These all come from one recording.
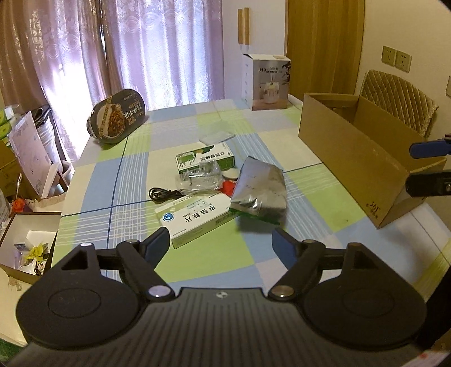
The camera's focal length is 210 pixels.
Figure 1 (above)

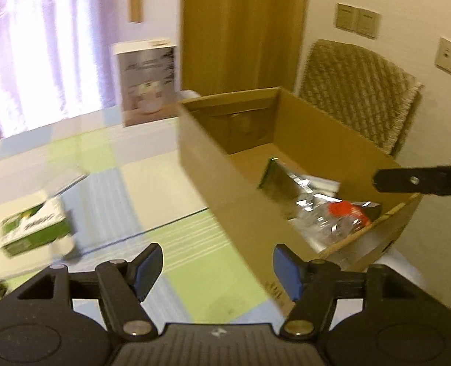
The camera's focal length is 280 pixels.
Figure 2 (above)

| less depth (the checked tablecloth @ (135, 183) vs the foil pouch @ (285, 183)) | foil pouch |
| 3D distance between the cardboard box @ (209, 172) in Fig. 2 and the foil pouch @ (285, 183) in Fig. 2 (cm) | 10.6 |
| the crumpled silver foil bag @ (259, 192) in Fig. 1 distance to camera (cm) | 30.9 |
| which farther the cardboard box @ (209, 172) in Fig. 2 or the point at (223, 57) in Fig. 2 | point at (223, 57) in Fig. 2 |
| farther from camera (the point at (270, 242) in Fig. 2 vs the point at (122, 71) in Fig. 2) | point at (122, 71) in Fig. 2 |
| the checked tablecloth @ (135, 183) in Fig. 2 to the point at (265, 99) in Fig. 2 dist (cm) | 28.3 |
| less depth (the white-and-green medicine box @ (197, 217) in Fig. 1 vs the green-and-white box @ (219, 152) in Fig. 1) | white-and-green medicine box |
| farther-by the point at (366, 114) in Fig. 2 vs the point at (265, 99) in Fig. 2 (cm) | 24.7 |
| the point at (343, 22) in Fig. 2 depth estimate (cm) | 75.3 |
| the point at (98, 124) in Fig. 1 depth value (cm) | 47.1 |
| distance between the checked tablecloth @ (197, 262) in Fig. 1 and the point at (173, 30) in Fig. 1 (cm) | 147.7 |
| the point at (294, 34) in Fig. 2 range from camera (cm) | 89.9 |
